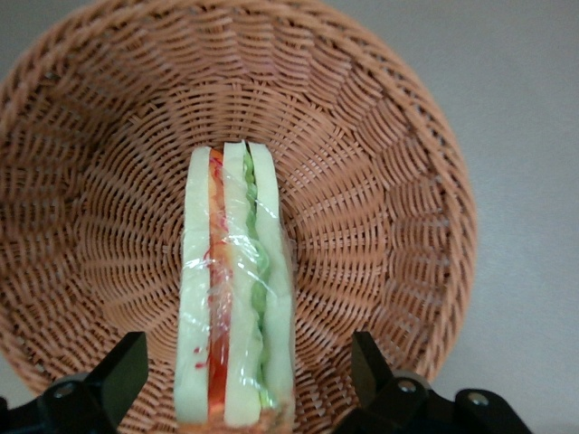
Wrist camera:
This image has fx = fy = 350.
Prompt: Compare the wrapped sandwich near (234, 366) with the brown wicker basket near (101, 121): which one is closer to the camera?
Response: the wrapped sandwich

